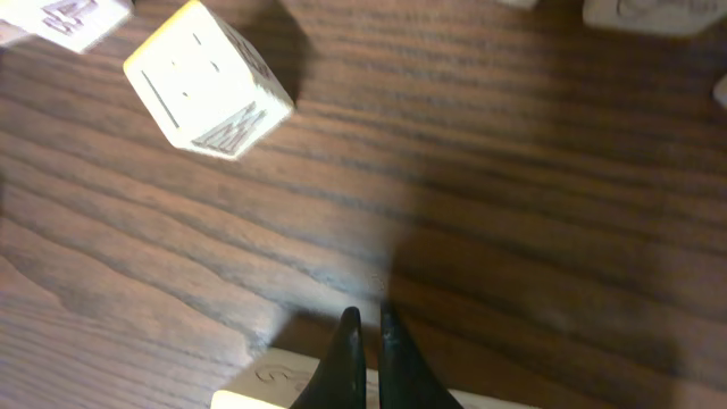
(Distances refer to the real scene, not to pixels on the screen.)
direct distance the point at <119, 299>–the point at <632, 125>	18.1 centimetres
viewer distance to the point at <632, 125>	10.5 centimetres
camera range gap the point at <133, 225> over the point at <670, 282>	3.6 centimetres
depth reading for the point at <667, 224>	10.2 centimetres
